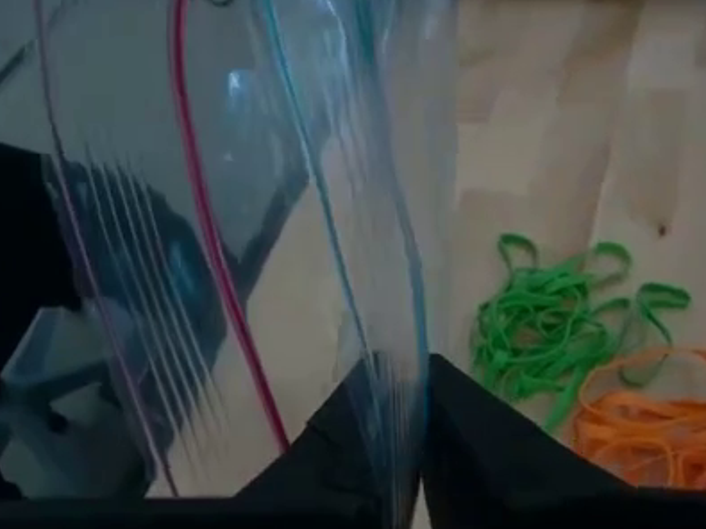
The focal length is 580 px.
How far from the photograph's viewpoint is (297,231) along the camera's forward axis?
417 mm

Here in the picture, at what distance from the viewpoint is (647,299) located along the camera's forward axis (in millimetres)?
322

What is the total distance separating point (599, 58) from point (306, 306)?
11.24 inches

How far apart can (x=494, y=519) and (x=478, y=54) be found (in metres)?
0.465

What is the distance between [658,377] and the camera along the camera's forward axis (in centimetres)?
29.8

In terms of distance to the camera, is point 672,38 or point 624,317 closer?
point 624,317

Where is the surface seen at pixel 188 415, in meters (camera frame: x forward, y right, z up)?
(0.355, -0.102, -0.093)

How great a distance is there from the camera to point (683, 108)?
0.391m

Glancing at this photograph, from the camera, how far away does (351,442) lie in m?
0.068

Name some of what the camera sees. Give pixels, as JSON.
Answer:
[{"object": "clear bag", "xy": [251, 133]}]

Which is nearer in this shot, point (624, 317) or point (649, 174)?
point (624, 317)

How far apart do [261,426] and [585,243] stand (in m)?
0.222

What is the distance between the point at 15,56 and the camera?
2160 mm

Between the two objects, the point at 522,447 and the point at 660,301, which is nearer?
the point at 522,447

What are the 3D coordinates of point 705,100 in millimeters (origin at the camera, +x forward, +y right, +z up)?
(390, 234, 109)

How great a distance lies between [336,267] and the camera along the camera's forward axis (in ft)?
1.285

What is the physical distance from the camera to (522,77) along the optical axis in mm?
445

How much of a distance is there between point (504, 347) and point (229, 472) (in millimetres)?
171
